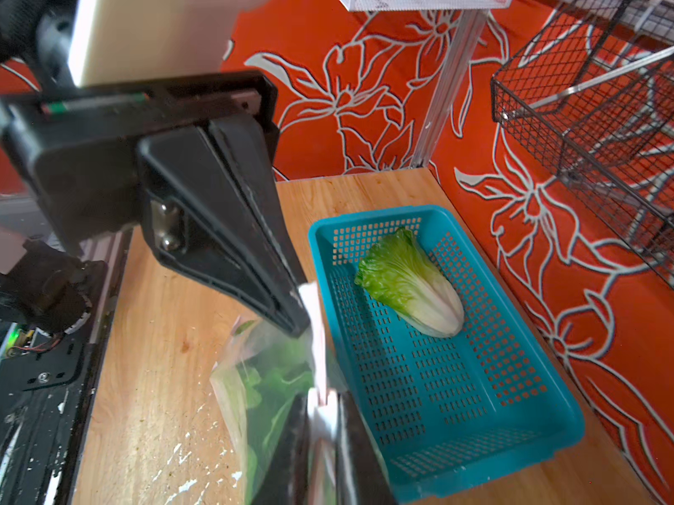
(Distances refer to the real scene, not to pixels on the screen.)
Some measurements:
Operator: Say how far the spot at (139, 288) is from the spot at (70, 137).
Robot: 49.8 centimeters.
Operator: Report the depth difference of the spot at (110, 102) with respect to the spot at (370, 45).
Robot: -47.4 centimeters.
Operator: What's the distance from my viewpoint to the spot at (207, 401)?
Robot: 39.9 centimeters.
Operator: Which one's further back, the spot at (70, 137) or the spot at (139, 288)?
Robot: The spot at (139, 288).
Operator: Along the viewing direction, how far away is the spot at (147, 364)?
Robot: 41.8 centimeters.
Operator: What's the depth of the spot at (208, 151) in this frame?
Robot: 10.1 centimeters.
